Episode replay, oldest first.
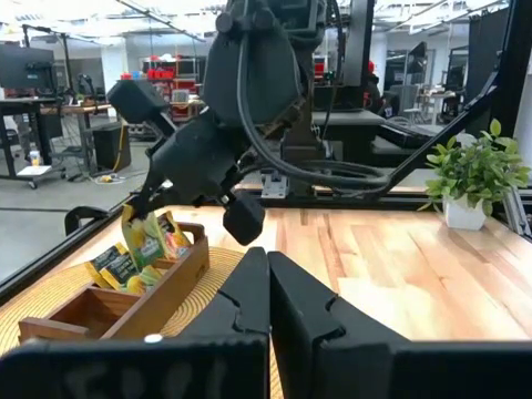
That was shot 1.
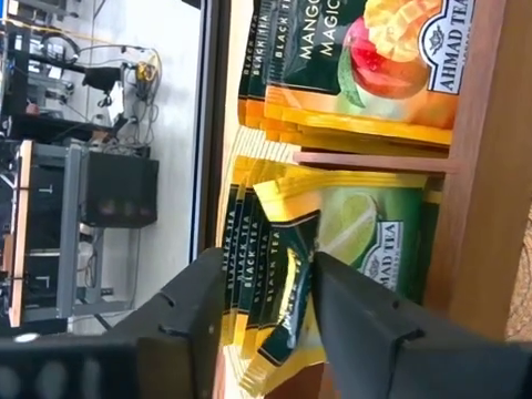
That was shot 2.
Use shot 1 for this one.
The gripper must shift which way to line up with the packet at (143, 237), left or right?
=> left
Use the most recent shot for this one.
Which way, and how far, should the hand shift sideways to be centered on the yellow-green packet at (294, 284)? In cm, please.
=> 0.6 centimeters right
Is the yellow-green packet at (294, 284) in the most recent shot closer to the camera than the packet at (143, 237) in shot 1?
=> yes
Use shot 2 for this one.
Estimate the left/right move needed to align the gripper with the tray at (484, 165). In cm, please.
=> 6.2 centimeters right
